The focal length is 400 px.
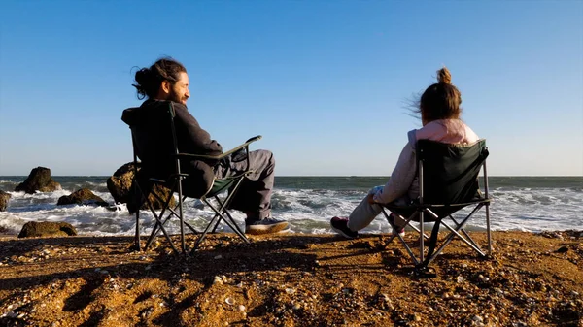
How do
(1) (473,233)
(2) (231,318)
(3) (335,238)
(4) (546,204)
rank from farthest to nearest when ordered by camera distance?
(4) (546,204) > (1) (473,233) > (3) (335,238) > (2) (231,318)

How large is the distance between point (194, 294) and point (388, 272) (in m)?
1.37

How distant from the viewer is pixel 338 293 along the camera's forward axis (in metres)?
2.53

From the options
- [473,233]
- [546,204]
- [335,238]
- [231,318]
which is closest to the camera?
[231,318]

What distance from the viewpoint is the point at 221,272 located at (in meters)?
2.94

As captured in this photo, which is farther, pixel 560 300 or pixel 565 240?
pixel 565 240

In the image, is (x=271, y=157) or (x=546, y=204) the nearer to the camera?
(x=271, y=157)

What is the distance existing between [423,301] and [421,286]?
237mm

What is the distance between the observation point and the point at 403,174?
297 centimetres

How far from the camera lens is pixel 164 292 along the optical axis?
256 centimetres

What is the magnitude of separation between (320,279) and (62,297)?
5.38 feet

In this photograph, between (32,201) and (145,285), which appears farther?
(32,201)

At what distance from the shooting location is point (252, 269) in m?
3.02

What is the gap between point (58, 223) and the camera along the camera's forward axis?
22.4 feet

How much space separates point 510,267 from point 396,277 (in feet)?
3.08

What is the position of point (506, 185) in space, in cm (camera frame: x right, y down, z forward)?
(1533, 159, 2869)

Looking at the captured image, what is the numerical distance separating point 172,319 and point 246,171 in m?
1.71

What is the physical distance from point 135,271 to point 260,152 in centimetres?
161

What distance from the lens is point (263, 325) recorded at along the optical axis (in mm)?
2176

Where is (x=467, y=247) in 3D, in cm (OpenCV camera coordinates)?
(157, 75, 359)

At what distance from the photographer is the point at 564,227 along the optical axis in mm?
7773

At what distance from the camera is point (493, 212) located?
34.0 ft

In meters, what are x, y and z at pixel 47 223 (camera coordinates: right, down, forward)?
(-3.95, 0.97, 6.51)
